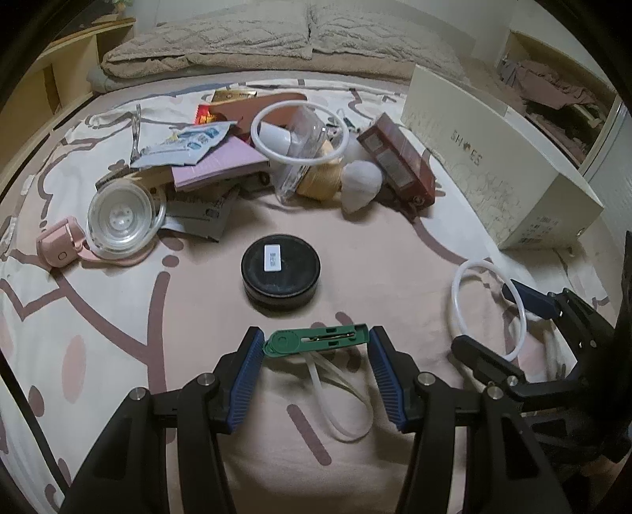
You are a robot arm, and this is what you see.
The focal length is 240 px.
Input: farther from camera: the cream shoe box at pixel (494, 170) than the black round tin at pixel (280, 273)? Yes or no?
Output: Yes
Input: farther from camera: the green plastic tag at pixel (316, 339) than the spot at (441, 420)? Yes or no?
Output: Yes
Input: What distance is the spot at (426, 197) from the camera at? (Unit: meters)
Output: Approx. 0.188 m
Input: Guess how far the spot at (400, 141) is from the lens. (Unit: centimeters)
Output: Approx. 18.2 cm
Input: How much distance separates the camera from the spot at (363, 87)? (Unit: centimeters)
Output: Approx. 35.6 cm
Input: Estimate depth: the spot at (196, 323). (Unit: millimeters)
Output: Approx. 130 mm
